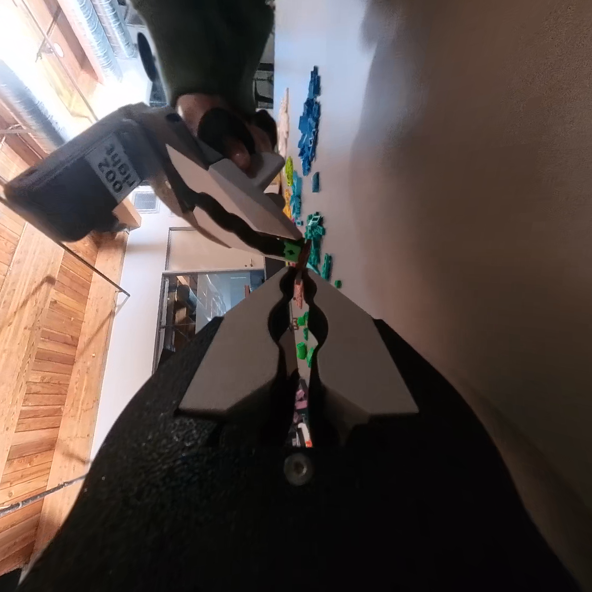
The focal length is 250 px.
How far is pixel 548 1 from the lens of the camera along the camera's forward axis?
0.195 ft

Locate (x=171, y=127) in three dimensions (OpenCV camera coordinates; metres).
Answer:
(-0.072, -0.097, 0.144)

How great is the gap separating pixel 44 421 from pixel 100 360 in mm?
858

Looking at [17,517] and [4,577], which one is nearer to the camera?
[4,577]

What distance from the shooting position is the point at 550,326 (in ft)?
0.20

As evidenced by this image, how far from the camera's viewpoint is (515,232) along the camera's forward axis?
6.9cm

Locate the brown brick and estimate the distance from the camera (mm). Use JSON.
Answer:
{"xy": [303, 257], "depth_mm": 149}

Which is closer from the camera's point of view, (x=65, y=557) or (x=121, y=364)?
(x=65, y=557)

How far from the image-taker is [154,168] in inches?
7.28

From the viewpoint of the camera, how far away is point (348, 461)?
5.1cm

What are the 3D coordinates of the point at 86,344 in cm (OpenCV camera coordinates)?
(-306.4, 71.0, 363.2)

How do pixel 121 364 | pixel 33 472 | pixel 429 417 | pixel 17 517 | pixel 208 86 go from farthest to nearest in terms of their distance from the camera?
pixel 121 364 > pixel 33 472 > pixel 17 517 > pixel 208 86 > pixel 429 417

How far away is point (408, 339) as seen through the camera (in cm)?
12.4

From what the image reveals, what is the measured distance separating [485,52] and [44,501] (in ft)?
15.66

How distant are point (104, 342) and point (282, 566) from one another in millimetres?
4673

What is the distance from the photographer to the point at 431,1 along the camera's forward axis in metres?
0.10

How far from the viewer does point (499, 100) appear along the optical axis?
0.07 m

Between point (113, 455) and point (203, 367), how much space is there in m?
0.03
